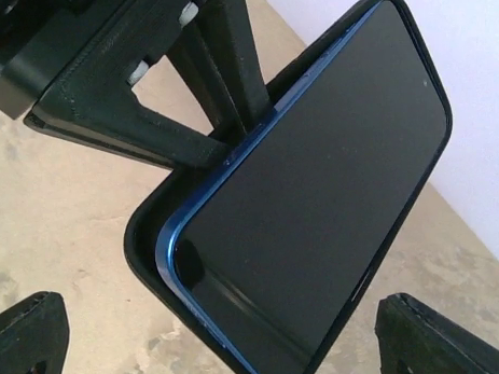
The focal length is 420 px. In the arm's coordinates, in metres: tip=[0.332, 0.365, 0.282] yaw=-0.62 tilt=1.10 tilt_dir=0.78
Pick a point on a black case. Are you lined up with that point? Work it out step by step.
Black case: pixel (139, 237)
Going straight down, the gripper lands at: (198, 337)
Error right in the picture ≈ -0.019 m
Error up in the picture ≈ 0.026 m
Picture right, in the arm's axes = (cos(yaw), sin(yaw)) = (cos(-0.62), sin(-0.62)) = (0.814, -0.581)
Picture up, in the arm's axes = (-sin(yaw), cos(yaw)) = (0.581, 0.814)
Move = error right · picture right + error up · picture up = -0.019 · (0.814, -0.581) + 0.026 · (0.581, 0.814) = (0.000, 0.032) m
New position = tip + move = (0.332, 0.365) + (0.000, 0.032) = (0.332, 0.397) m
Distance to move = √(0.000² + 0.032²) = 0.032 m
Lined up (within 0.02 m)? 0.032 ≥ 0.02, so no
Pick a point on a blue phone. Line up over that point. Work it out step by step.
Blue phone: pixel (304, 194)
Going straight down, the gripper lands at: (198, 337)
Error right in the picture ≈ 0.030 m
Error up in the picture ≈ 0.042 m
Picture right, in the arm's axes = (cos(yaw), sin(yaw)) = (cos(-0.62), sin(-0.62)) = (0.814, -0.581)
Picture up, in the arm's axes = (-sin(yaw), cos(yaw)) = (0.581, 0.814)
Move = error right · picture right + error up · picture up = 0.030 · (0.814, -0.581) + 0.042 · (0.581, 0.814) = (0.049, 0.017) m
New position = tip + move = (0.332, 0.365) + (0.049, 0.017) = (0.381, 0.382) m
Distance to move = √(0.049² + 0.017²) = 0.052 m
Already lined up (within 0.02 m)? 0.052 ≥ 0.02, so no
